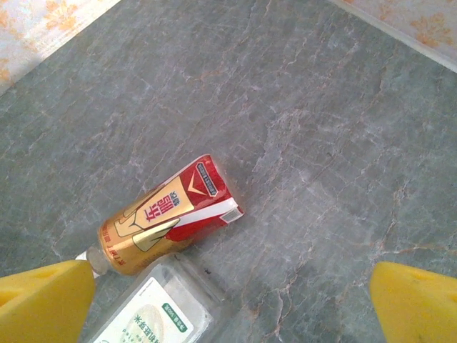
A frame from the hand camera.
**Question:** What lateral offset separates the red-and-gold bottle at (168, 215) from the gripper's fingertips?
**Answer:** 6.0cm left

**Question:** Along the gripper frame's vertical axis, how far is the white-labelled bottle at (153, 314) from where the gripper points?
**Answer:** 15.0cm down

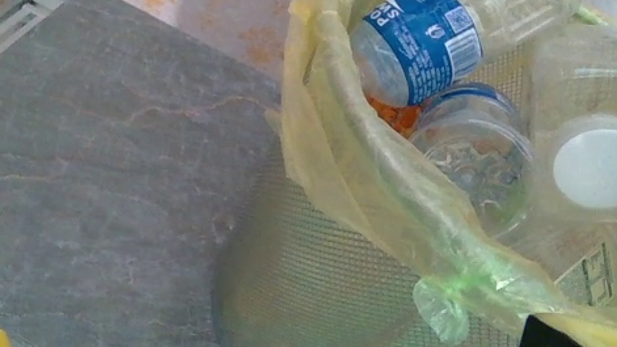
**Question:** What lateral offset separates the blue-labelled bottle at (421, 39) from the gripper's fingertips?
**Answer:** 8.2cm right

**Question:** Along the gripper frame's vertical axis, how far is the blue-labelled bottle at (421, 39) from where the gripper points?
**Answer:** 0.7cm up

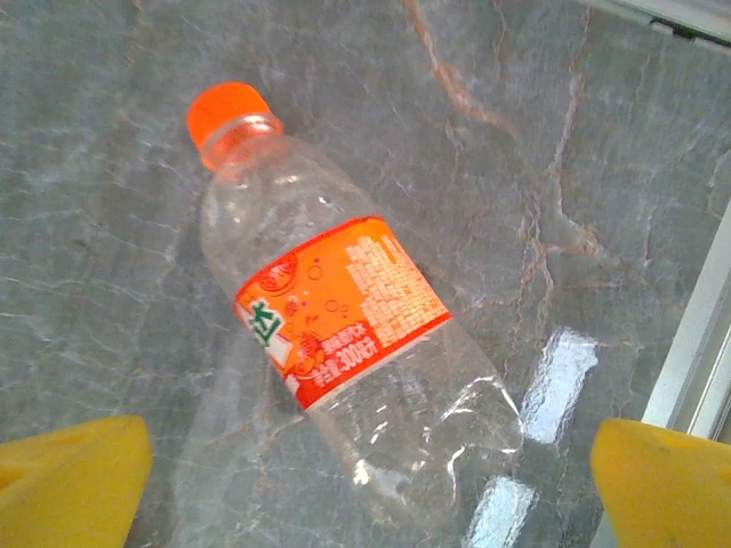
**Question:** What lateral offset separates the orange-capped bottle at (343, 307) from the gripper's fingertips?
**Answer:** 0.8cm left

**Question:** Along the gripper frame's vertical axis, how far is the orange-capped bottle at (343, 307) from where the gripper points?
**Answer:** 0.9cm up

